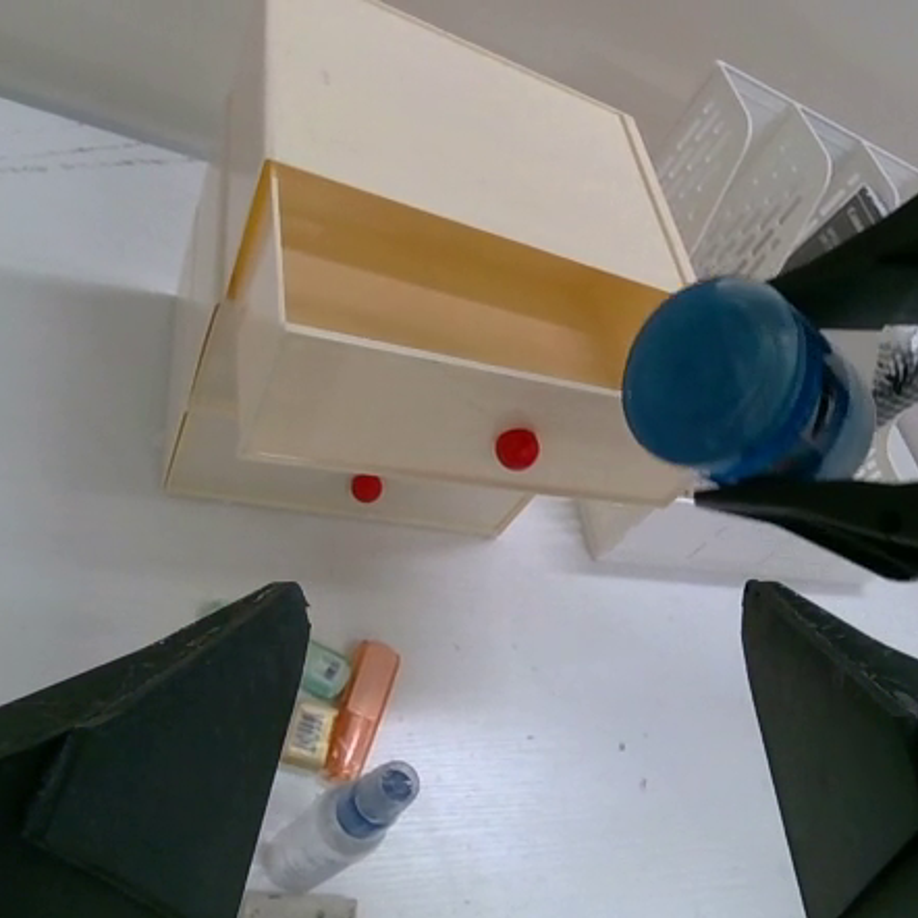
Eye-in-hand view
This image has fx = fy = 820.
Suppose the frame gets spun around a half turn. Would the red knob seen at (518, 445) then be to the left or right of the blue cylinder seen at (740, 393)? right
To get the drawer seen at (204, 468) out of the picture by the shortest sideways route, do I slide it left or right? left
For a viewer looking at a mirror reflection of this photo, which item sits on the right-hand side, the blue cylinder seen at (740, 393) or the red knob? the red knob
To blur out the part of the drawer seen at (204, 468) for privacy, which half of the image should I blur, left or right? left
